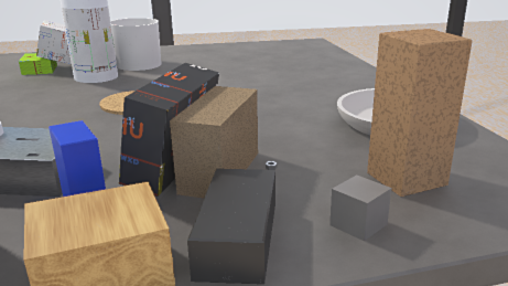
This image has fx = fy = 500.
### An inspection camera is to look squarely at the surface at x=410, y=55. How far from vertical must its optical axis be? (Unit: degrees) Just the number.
90

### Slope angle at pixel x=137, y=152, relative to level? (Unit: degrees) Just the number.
90

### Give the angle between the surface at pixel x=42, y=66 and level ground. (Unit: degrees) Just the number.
89

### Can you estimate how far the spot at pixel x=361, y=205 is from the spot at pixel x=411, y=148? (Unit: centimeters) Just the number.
8.4

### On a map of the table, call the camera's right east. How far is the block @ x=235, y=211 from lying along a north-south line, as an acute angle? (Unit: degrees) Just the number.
7

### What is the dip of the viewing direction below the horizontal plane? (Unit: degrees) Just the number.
23

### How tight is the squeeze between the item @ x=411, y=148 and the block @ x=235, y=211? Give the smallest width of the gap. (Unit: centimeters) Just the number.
10.4

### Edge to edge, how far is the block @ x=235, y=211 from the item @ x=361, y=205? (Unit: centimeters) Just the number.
4.4

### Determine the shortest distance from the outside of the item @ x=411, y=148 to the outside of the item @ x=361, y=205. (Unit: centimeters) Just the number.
4.5

